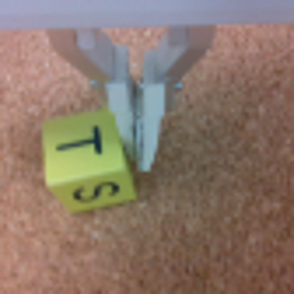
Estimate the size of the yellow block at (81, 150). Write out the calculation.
True size ≈ 4.6 cm
Edges: (73, 116), (96, 207)
Size in pixels = √((96 − 73)² + (207 − 116)²) = 94 px
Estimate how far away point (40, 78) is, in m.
0.231
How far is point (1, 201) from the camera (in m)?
0.194
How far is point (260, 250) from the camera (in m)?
0.171
